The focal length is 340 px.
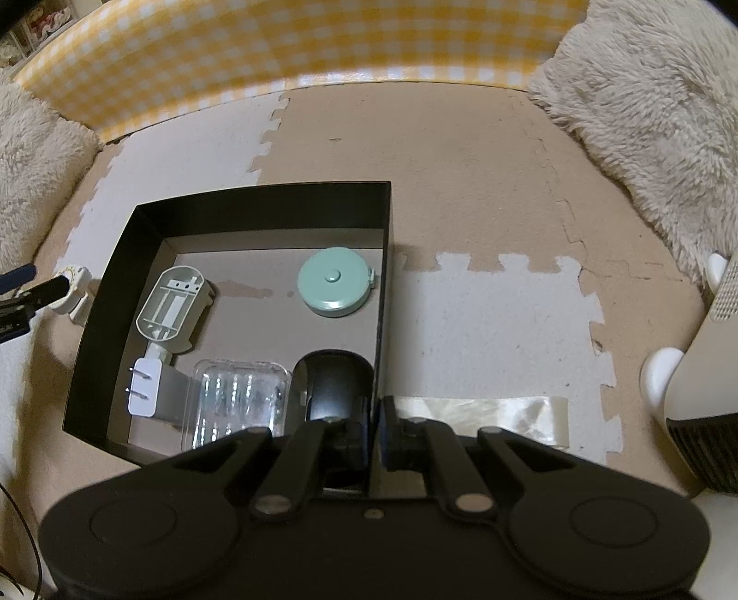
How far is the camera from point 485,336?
21.8cm

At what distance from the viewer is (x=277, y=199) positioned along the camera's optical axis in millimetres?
208

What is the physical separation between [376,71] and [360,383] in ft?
1.28

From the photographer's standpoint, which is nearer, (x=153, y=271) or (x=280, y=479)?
(x=280, y=479)

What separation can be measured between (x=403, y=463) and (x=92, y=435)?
213 millimetres

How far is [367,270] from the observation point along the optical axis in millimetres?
226

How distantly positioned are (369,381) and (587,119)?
1.092 feet

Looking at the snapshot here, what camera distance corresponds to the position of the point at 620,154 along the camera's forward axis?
236mm

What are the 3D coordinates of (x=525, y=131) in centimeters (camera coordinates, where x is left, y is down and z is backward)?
(-16.1, -20.6, -30.8)

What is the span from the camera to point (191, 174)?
1.041 ft

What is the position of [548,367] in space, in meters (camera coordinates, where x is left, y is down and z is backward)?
(-0.114, 0.031, -0.206)

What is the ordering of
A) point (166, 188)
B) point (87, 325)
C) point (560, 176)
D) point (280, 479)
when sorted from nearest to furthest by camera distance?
point (280, 479)
point (87, 325)
point (560, 176)
point (166, 188)

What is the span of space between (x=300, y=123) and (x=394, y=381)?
0.30 m

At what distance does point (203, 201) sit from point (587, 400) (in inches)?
11.64

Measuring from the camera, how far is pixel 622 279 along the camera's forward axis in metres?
0.23

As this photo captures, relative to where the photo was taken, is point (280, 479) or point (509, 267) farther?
point (509, 267)

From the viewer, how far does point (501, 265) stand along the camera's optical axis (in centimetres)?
23.9

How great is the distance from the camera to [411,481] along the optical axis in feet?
0.59

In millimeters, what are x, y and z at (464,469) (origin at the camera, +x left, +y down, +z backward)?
(-18, 31, -66)

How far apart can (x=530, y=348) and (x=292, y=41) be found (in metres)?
0.41

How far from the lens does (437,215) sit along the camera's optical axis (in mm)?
262

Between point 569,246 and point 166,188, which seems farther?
point 166,188

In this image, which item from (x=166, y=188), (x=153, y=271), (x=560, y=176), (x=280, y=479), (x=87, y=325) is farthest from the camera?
(x=166, y=188)
